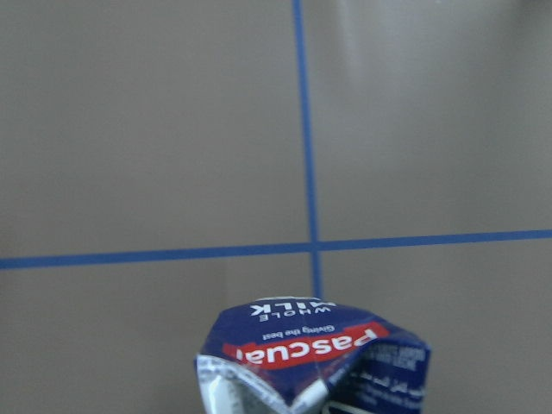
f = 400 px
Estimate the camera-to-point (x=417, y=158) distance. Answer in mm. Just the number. 458
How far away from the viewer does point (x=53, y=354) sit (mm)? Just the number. 340
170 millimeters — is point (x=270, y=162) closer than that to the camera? No.
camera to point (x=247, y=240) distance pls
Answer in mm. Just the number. 396
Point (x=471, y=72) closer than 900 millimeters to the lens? Yes.
